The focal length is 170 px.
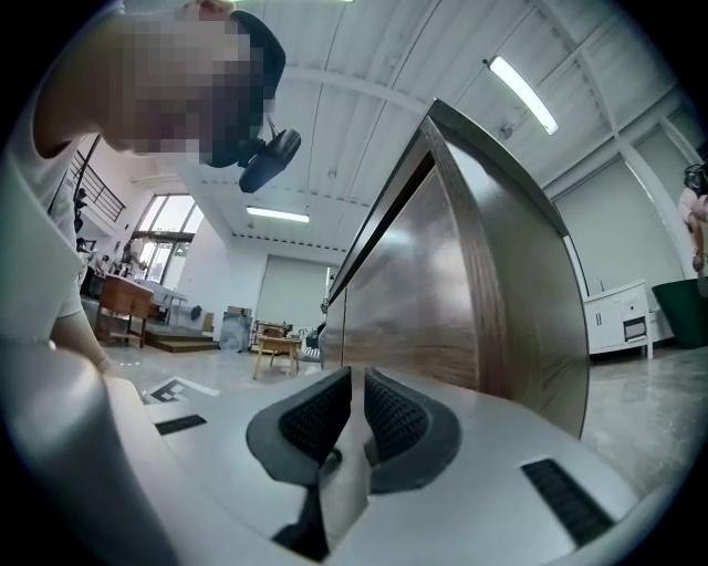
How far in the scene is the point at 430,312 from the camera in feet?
0.448

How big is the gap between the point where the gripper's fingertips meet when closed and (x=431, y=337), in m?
0.074

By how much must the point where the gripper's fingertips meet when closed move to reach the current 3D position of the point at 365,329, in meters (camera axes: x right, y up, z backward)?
(0.021, -0.029, -0.185)

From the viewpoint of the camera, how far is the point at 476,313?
92mm

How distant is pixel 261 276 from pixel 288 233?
1.446m

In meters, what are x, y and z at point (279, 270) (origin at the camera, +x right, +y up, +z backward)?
(-2.314, 0.401, -4.685)

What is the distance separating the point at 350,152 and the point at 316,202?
1.291 metres

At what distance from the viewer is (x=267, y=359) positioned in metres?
3.004

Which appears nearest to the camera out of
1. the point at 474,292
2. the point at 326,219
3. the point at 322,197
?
the point at 474,292

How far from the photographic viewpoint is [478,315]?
90 mm

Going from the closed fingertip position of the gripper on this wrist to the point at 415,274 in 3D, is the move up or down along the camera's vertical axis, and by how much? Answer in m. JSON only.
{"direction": "up", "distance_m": 0.062}

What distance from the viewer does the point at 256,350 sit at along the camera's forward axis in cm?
356.3

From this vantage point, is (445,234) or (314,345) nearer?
(445,234)

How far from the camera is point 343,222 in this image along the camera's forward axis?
385.7cm

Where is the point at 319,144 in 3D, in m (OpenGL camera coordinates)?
(-0.568, 2.074, -2.027)

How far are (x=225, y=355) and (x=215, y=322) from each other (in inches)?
64.20

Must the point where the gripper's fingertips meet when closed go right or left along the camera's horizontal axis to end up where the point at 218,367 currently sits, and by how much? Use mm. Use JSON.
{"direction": "left", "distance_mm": 1912}

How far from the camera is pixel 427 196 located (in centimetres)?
15.2

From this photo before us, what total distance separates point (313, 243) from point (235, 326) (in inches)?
120.52

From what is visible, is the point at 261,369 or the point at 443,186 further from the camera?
the point at 261,369

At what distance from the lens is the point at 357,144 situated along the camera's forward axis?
6.678ft

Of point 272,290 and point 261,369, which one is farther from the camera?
point 272,290

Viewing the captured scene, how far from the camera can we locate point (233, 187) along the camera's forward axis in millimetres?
2636

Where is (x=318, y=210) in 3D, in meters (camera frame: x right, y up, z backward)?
(-0.868, 1.616, -3.463)

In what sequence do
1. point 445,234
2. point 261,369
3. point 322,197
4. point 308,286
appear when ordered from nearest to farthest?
point 445,234 → point 261,369 → point 322,197 → point 308,286

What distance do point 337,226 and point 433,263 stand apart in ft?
13.557

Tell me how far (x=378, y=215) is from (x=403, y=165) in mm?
93
